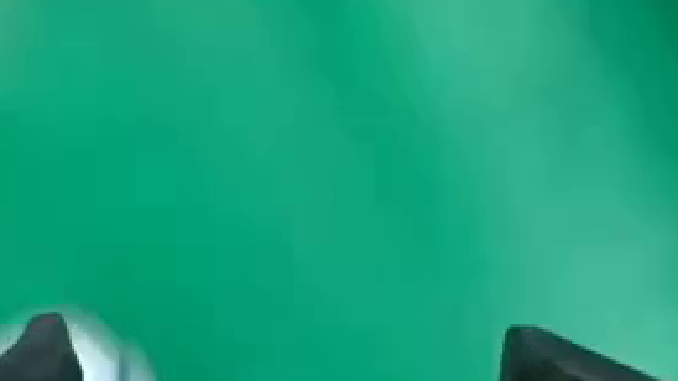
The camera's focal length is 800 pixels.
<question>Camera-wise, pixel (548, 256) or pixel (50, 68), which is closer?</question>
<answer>pixel (548, 256)</answer>
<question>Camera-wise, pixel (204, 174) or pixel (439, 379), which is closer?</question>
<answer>pixel (439, 379)</answer>
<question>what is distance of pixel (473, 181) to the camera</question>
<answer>roughly 35.8 centimeters</answer>
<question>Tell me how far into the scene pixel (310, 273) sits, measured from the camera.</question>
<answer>roughly 35.3 centimeters</answer>
